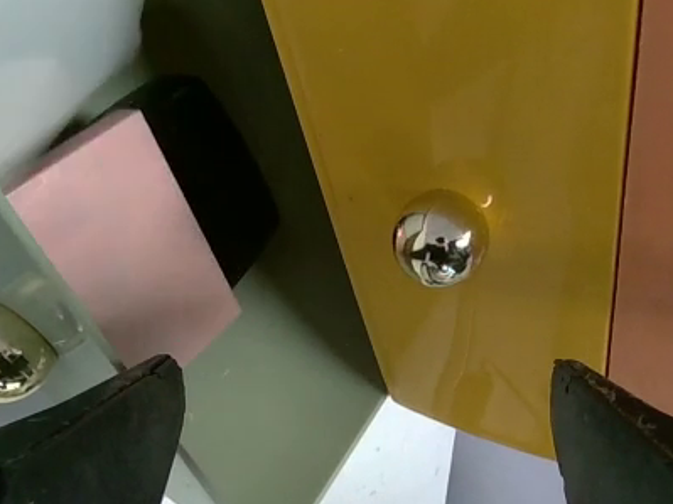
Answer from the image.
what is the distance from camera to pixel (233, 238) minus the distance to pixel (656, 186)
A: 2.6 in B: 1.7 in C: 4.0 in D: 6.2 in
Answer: C
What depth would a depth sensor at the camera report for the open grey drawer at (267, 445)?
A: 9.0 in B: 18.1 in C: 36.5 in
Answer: A
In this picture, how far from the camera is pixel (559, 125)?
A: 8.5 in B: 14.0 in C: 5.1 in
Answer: C
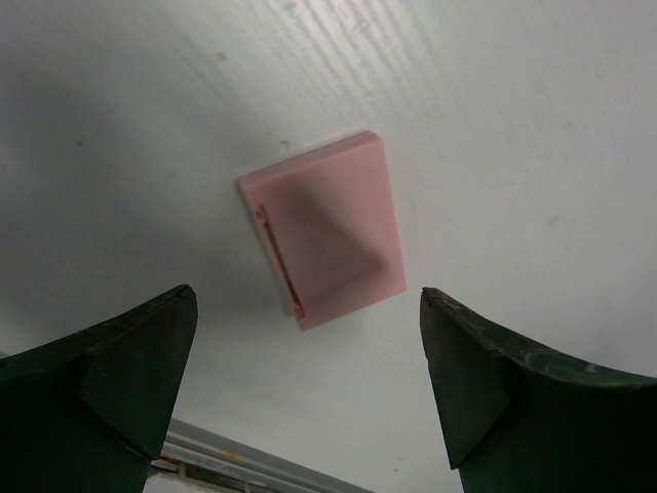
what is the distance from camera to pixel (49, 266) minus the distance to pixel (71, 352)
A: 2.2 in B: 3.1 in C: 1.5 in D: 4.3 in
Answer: A
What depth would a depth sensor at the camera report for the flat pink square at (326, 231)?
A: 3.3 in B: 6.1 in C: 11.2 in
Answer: B
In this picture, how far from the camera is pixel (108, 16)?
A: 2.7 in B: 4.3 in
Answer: B
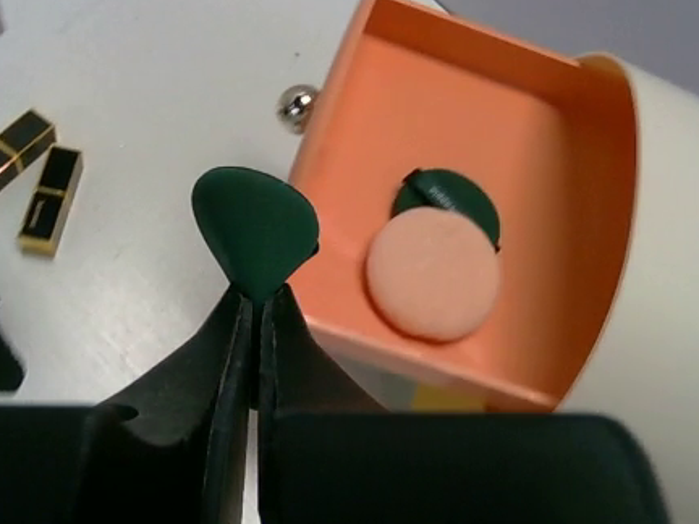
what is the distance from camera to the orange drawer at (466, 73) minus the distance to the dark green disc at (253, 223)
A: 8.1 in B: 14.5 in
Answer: A
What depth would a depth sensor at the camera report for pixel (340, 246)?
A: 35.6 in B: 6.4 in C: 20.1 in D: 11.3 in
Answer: D
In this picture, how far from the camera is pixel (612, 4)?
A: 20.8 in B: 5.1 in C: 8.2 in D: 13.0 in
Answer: A
